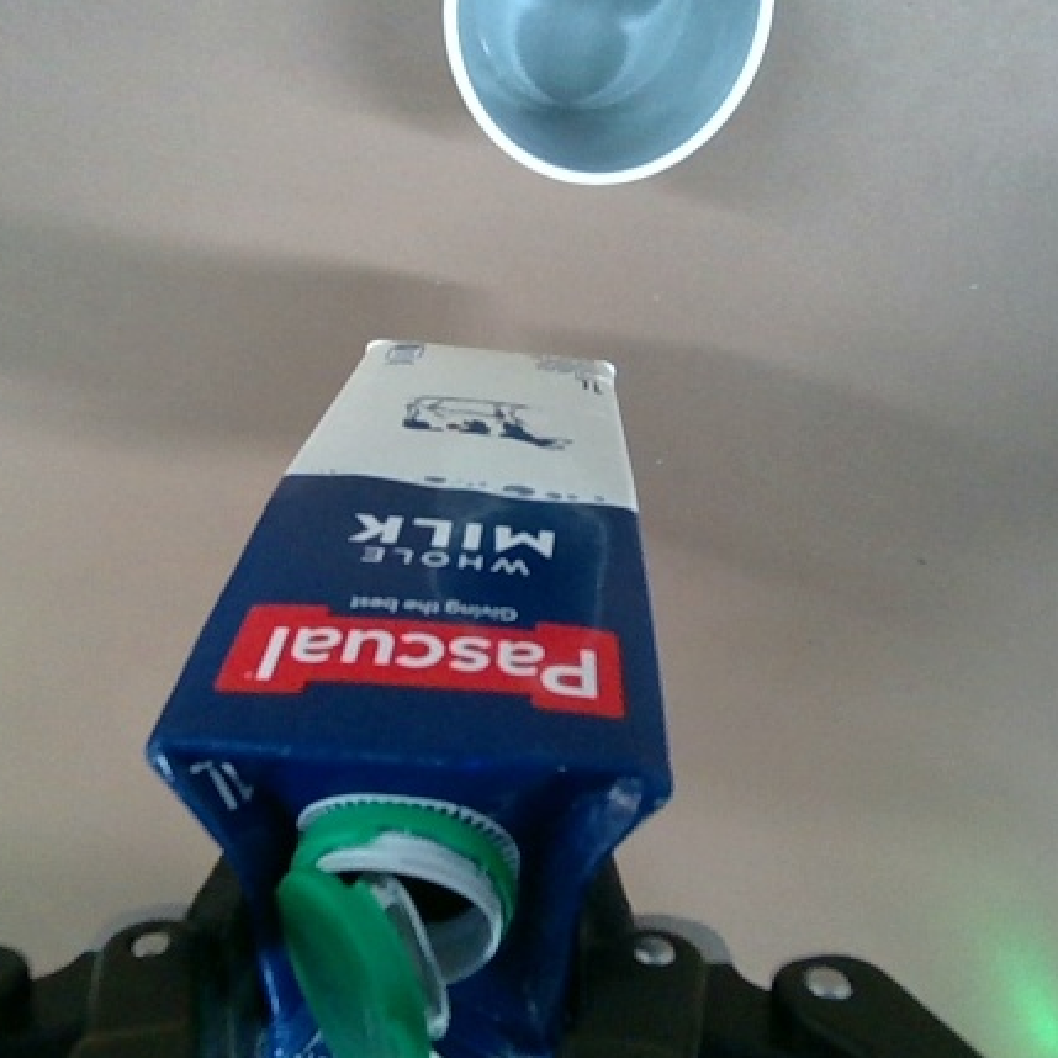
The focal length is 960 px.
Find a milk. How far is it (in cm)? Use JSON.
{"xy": [440, 630], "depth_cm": 14.3}
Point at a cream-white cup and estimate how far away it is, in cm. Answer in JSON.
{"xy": [607, 35], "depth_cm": 32.1}
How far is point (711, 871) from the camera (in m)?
0.550
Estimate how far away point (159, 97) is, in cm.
34.0
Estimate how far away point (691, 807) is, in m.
0.523
